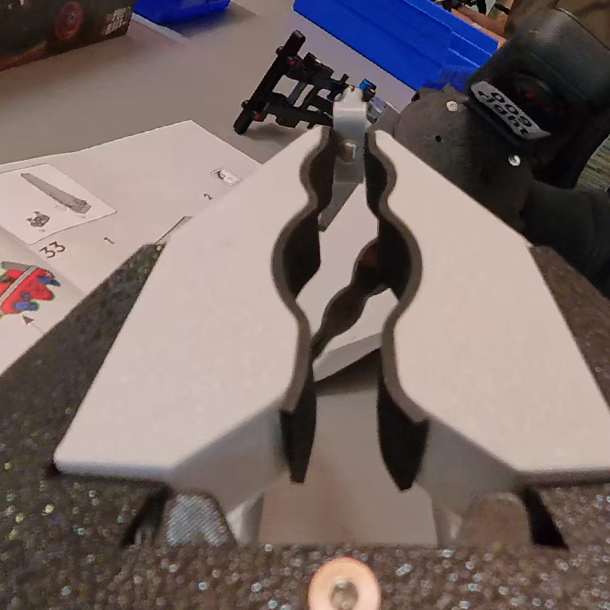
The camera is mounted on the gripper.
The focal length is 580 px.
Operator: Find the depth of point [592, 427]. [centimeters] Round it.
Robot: 7cm.
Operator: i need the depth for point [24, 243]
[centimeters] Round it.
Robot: 25cm.
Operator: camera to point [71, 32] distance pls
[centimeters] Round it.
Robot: 40cm.
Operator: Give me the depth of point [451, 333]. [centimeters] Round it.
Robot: 8cm.
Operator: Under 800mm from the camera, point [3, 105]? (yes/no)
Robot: Yes.
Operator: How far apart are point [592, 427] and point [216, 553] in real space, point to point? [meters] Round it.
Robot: 0.04m.
